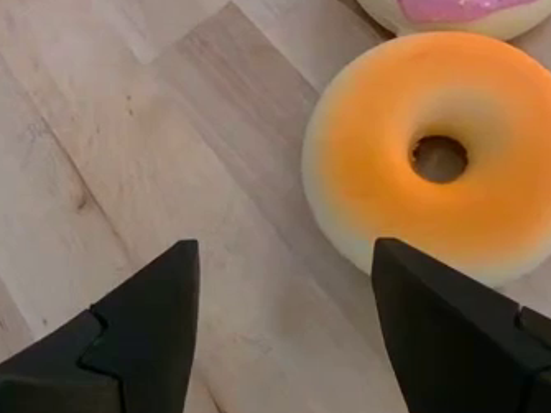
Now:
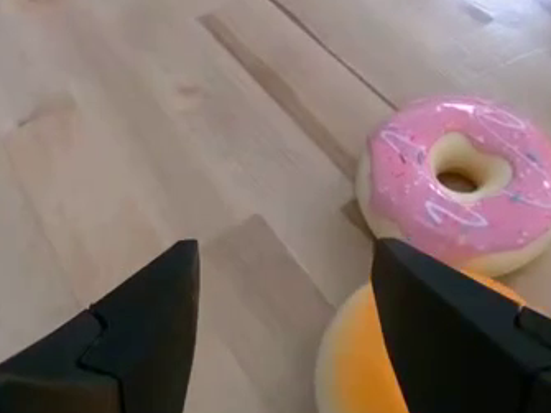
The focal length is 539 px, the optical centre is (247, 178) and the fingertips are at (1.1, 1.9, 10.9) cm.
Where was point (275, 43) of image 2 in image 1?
out of view
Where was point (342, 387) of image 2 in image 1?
[330, 171]
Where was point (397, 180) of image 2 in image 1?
out of view
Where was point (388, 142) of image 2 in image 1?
out of view
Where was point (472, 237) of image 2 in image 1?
out of view
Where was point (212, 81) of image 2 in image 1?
out of view
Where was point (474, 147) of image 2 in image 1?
out of view
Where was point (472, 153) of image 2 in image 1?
out of view
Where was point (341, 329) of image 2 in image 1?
[326, 114]
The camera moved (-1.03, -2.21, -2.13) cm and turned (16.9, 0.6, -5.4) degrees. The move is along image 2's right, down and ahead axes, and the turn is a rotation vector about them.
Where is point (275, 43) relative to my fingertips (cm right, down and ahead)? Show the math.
Same point in image 1: out of view, so can't triangulate
Depth: about 30.7 cm
Right of the camera = (x - centre x) * depth / focal length = (275 - 247) * 30.7 / 539 = 1.6 cm
Down from the camera = (y - centre y) * depth / focal length = (43 - 178) * 30.7 / 539 = -7.7 cm
From the fingertips = (right, down, depth) - fingertips = (1.6, -7.7, 30.7) - (1.1, 1.9, 10.9) = (0.5, -9.6, 19.8) cm
Between the fingers? no
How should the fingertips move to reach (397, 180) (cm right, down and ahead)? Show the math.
Same point in image 1: out of view, so can't triangulate
Depth: about 21.5 cm
Right of the camera = (x - centre x) * depth / focal length = (397 - 247) * 21.5 / 539 = 6.0 cm
Down from the camera = (y - centre y) * depth / focal length = (180 - 178) * 21.5 / 539 = 0.1 cm
From the fingertips = (right, down, depth) - fingertips = (6.0, 0.1, 21.5) - (1.1, 1.9, 10.9) = (4.9, -1.8, 10.6) cm
Between the fingers? no
